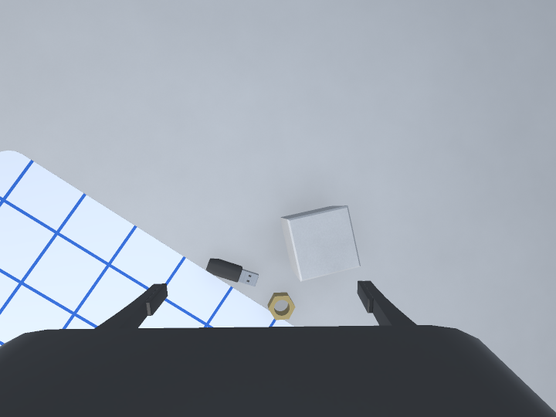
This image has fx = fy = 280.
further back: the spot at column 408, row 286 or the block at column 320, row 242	the spot at column 408, row 286
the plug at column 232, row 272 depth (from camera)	186 mm
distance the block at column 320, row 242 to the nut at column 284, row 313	64 mm
